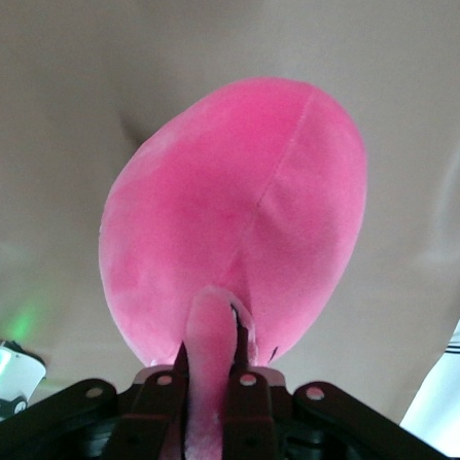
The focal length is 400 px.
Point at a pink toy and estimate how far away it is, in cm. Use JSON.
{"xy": [237, 207], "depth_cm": 16.3}
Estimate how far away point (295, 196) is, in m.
0.172
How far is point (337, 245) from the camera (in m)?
0.182
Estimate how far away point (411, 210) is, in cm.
60.7
